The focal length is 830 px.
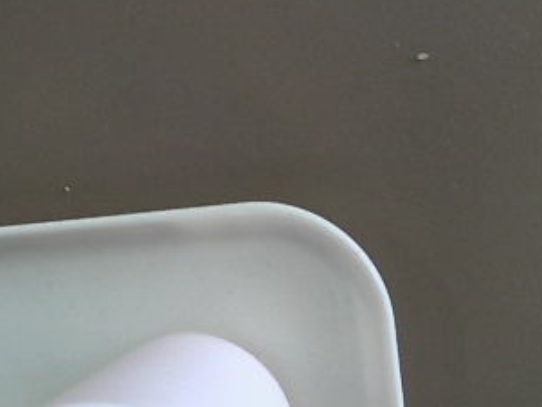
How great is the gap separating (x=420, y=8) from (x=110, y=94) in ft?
0.294

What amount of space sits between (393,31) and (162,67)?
64 millimetres

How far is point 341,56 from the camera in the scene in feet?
0.750

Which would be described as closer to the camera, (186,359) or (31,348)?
(186,359)

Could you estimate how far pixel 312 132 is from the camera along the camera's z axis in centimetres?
23.3

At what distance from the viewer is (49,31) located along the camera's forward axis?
0.781ft

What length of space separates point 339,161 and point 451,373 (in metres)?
0.065

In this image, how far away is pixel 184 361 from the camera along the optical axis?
22.0 cm

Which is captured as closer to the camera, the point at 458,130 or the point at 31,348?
the point at 458,130

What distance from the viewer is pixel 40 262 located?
0.812ft

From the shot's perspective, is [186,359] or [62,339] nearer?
[186,359]

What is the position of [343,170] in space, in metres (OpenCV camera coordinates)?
(0.020, -0.009, 0.233)

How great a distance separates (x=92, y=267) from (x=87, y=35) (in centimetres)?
6.9

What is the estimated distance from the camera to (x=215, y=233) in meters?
0.237

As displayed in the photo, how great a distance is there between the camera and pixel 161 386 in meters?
0.201

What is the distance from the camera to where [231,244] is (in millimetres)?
238

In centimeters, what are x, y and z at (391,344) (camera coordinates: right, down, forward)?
(3.2, 3.8, 23.6)

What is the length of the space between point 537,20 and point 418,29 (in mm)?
29

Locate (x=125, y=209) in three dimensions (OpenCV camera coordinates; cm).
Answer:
(-4.3, 0.2, 24.3)

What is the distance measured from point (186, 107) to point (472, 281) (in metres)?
0.091

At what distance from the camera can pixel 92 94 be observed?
0.239 meters
